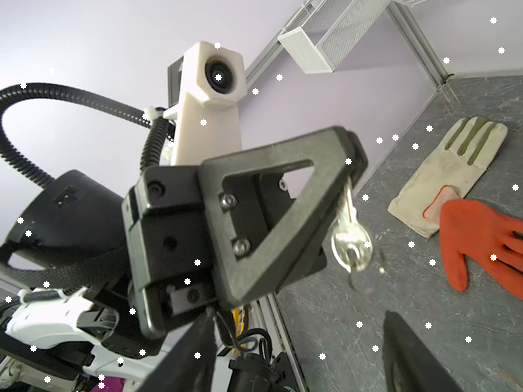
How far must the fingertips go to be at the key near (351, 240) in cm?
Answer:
I estimate 3.5 centimetres.
